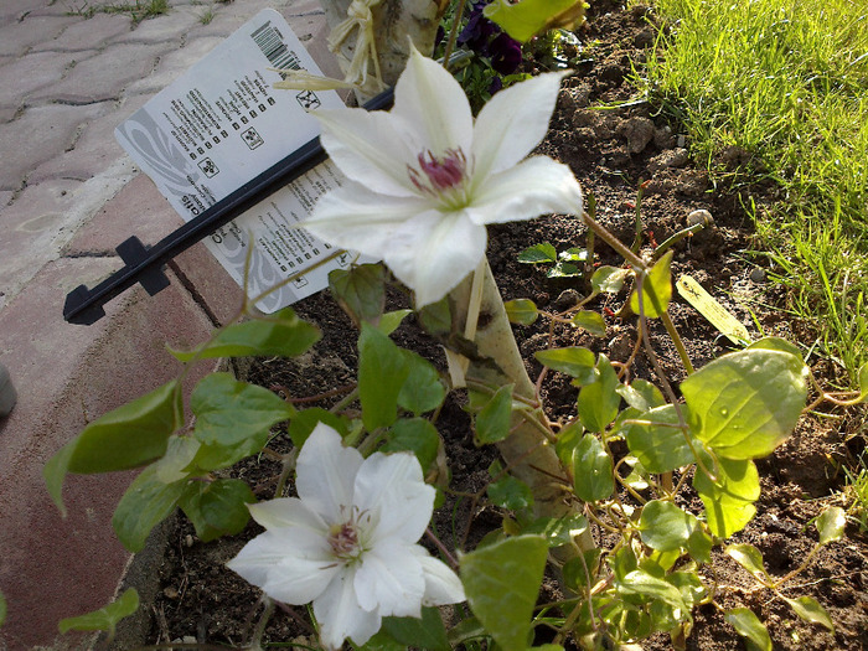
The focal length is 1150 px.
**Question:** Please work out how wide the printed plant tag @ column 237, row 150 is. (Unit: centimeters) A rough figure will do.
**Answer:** 11 cm wide.

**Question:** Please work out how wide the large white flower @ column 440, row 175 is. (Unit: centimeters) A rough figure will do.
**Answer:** 11 cm wide.

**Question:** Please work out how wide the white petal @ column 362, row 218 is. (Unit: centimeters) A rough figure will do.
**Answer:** 3 cm wide.

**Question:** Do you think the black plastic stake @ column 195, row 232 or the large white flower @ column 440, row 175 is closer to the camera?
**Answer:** The large white flower is nearer the lens.

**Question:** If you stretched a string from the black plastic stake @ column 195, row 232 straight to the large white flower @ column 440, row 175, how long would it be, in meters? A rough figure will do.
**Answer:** roughly 0.23 m

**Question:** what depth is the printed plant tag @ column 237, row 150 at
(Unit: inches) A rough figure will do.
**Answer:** 26 in from the camera.

